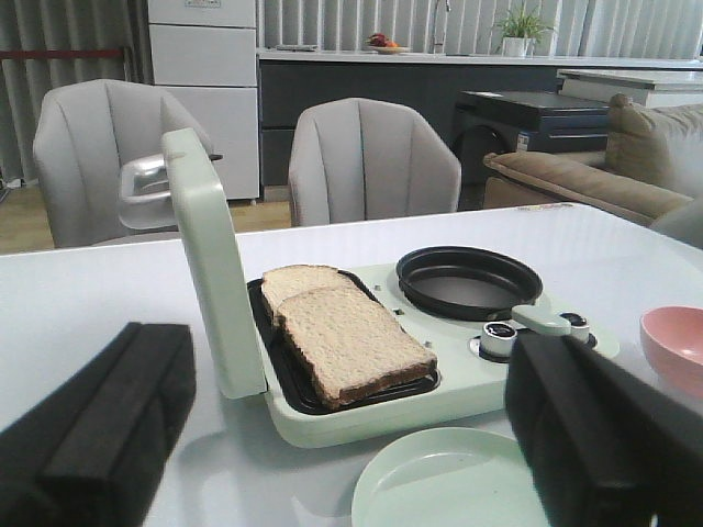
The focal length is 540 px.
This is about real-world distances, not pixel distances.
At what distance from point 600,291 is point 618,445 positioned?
0.772m

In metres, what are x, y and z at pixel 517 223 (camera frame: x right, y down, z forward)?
(0.318, -0.031, 1.038)

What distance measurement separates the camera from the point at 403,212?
1499 millimetres

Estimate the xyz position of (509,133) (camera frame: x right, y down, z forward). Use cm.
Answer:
(64.8, -43.9, 223.8)

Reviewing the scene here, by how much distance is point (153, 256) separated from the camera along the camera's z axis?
82.3 cm

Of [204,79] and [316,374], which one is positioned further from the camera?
[204,79]

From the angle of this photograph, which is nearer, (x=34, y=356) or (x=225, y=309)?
(x=225, y=309)

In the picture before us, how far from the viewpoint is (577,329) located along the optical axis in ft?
1.714

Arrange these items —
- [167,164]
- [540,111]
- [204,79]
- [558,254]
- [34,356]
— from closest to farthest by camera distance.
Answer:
[167,164] < [34,356] < [558,254] < [540,111] < [204,79]

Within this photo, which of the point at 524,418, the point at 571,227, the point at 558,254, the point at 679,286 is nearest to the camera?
the point at 524,418

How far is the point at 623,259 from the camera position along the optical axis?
89.0 centimetres

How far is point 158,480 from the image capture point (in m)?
0.090

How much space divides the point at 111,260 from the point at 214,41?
249.0 centimetres

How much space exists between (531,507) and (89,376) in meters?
0.410

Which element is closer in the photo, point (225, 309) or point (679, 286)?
point (225, 309)

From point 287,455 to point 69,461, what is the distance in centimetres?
41.3

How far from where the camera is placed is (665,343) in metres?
0.598

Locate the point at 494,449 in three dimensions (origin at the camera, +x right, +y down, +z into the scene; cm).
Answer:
(11.9, 17.6, 45.3)

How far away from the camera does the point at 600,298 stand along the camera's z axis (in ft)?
2.491

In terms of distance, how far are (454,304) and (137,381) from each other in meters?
0.488

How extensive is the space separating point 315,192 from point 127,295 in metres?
0.736

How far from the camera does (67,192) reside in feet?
4.850

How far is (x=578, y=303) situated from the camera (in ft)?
2.424
